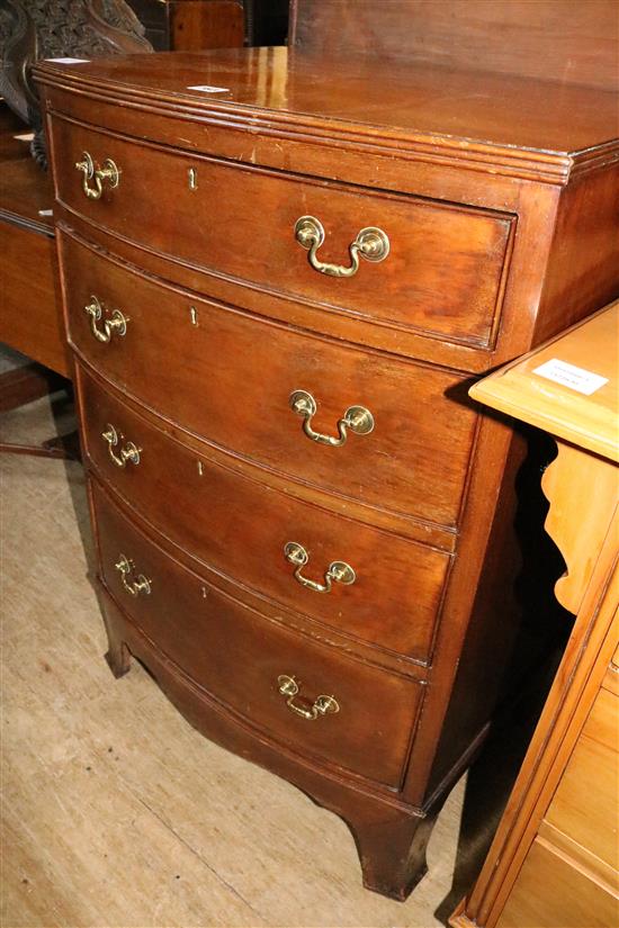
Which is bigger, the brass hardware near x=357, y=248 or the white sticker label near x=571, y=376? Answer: I'd go with the brass hardware.
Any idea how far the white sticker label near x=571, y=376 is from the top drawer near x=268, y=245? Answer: Roughly 37 centimetres in a straight line.
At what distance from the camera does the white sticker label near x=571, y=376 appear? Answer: That's 117 centimetres.
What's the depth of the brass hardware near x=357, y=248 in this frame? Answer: Looks like 126 centimetres.
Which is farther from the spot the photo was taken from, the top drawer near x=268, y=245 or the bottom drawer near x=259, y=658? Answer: The bottom drawer.
